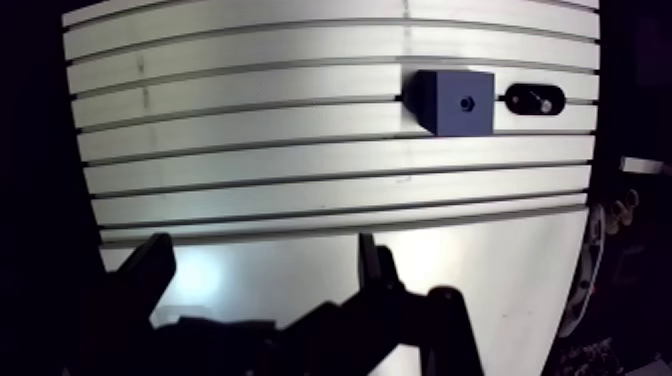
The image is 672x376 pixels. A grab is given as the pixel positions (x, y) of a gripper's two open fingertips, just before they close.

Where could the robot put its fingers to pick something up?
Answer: [[429, 135], [444, 64]]

